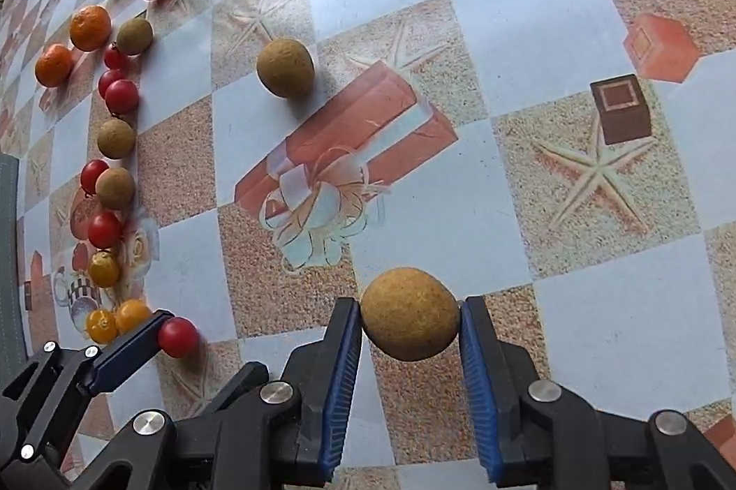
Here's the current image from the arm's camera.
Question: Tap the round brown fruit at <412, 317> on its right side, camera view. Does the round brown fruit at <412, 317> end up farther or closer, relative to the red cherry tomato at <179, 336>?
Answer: closer

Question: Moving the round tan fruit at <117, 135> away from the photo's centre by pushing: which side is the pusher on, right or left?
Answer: right

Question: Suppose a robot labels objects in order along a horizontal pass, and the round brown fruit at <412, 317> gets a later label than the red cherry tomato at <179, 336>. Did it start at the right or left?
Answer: left

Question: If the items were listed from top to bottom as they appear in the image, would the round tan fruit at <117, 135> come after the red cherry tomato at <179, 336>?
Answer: no

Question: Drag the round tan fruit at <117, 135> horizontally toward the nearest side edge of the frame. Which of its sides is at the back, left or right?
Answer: right

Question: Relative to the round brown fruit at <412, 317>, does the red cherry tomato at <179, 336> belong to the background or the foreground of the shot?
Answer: the background

